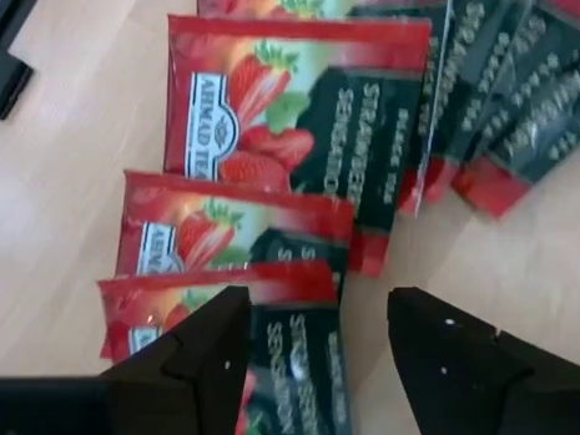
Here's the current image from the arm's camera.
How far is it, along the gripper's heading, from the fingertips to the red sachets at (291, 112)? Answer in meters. The remaining forward travel before the fingers are even with the red sachets at (291, 112) is 0.022 meters.
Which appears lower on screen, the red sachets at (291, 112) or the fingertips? The fingertips are lower in the image.
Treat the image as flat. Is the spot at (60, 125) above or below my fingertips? In the image, the spot at (60, 125) is above the fingertips.
